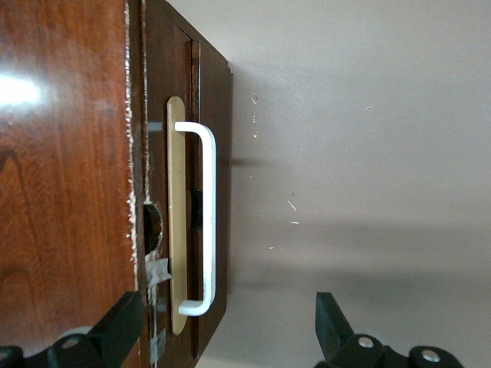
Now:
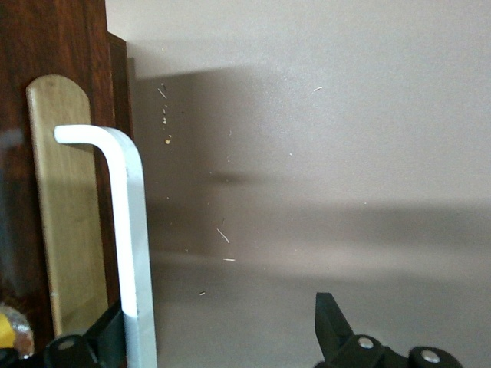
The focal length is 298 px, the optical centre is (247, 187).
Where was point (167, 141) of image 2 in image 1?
[254, 135]
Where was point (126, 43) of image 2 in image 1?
[228, 62]
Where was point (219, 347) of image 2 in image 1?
[280, 287]
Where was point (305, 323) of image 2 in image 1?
[346, 268]
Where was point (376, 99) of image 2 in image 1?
[407, 117]
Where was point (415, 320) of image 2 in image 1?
[422, 264]
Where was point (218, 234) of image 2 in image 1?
[288, 204]
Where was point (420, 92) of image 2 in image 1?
[436, 115]
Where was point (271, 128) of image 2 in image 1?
[334, 132]
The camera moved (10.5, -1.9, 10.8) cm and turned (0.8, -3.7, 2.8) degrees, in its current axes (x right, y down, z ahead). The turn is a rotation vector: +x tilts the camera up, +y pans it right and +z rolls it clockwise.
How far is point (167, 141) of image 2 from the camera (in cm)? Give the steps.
Match in image 1: (254, 135)
Lens distortion: small
Without the rotation = (254, 135) rotated by (-0.8, 3.7, -2.8) degrees = (271, 138)
Disparity in x = 271 − 167 = 104 px
Pixels from centre = 271 − 247 = 24 px
Depth = (focal length × move right − pixels from centre × move ahead) / disparity = (298 × 10.5 − 24 × 10.8) / 104 = (3129 − 259.2) / 104 = 2869.8 / 104 = 27.6 cm
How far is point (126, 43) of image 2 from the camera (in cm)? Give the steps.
Match in image 1: (228, 62)
Lens distortion: small
Without the rotation = (228, 62) rotated by (-0.8, 3.7, -2.8) degrees = (241, 68)
Disparity in x = 241 − 126 = 115 px
Pixels from centre = 241 − 247 = -6 px
Depth = (focal length × move right − pixels from centre × move ahead) / disparity = (298 × 10.5 − (-6) × 10.8) / 115 = (3129 − (-64.8)) / 115 = 3193.8 / 115 = 27.8 cm
